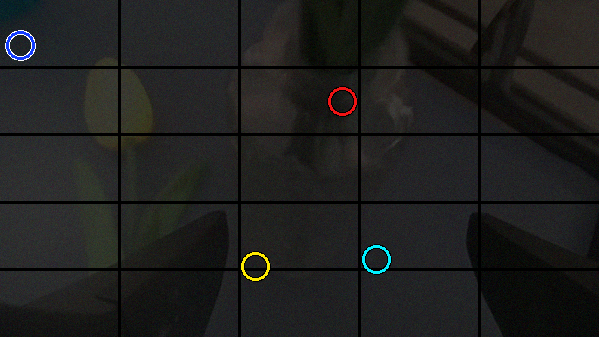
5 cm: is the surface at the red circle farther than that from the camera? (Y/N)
Y.
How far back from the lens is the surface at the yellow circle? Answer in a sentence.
It's about 20.5 cm away.
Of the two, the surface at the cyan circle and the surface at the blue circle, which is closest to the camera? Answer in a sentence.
The surface at the cyan circle is nearer the lens.
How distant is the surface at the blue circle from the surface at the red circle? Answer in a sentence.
I'd say 25.0 cm.
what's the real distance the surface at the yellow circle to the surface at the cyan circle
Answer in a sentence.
They're about 6.7 cm apart.
